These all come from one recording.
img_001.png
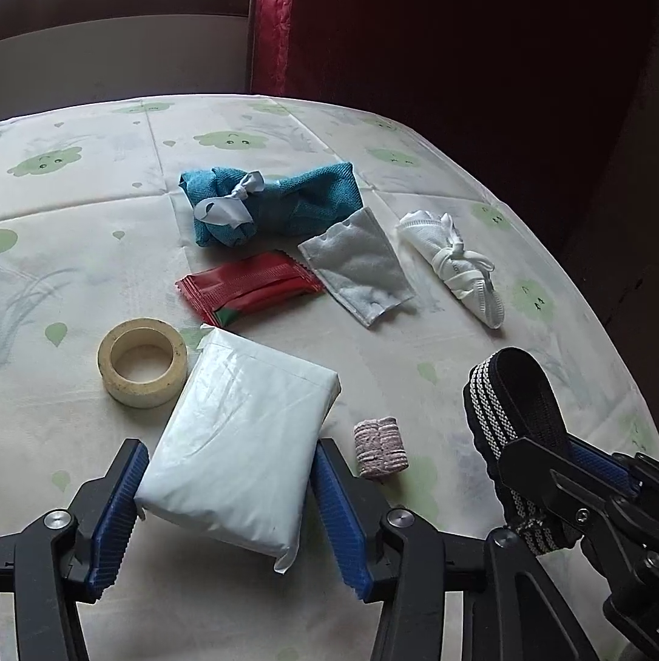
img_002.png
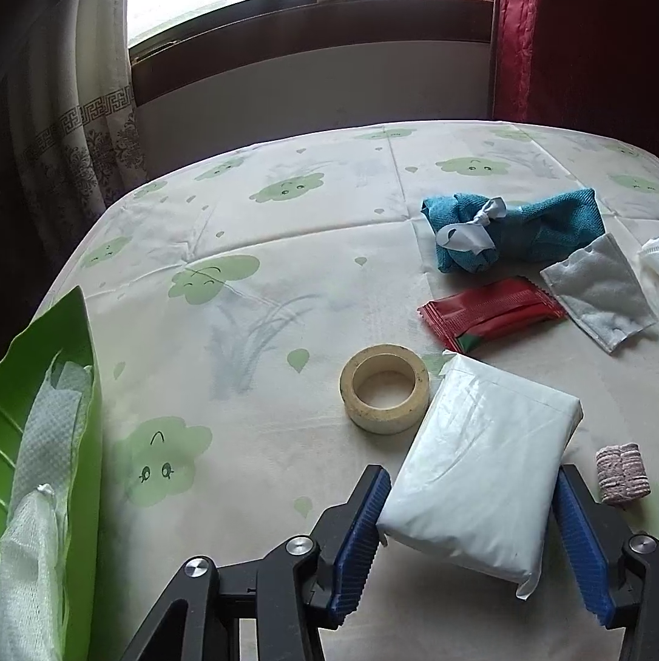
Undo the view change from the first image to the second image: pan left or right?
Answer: right
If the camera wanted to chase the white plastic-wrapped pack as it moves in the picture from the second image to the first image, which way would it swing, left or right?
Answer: left
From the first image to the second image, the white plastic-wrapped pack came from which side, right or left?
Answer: left
